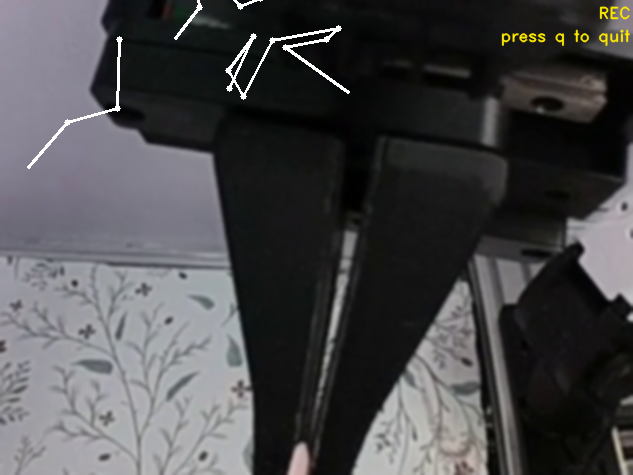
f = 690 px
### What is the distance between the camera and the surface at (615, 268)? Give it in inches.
~14 inches.

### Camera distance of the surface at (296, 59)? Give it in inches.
~4 inches.

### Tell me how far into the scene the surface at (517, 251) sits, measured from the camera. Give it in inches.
~6 inches.

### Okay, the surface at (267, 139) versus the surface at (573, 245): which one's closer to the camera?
The surface at (267, 139).

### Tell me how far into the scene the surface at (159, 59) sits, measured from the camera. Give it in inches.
~4 inches.

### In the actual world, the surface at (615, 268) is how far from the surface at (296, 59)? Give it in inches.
~13 inches.

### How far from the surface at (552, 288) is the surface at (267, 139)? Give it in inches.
~13 inches.

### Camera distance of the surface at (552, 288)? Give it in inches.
~16 inches.

